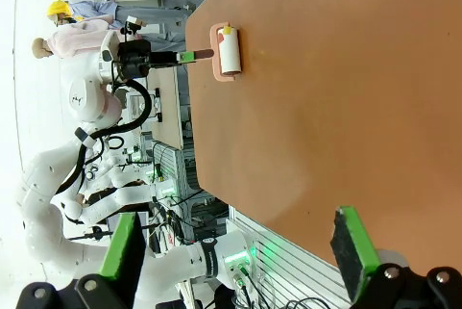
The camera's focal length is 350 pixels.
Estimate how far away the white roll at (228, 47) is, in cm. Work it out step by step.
Real span ≈ 11.1 cm
Edges: (226, 26), (231, 74)
Span in pixels = √((231 - 226)² + (74 - 26)²) = 48 px
Depth = focal length × real span / span in pixels = 350 × 11.1 / 48 = 80.9 cm
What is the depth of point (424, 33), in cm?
33.9
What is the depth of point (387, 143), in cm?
41.4
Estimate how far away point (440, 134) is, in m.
0.336
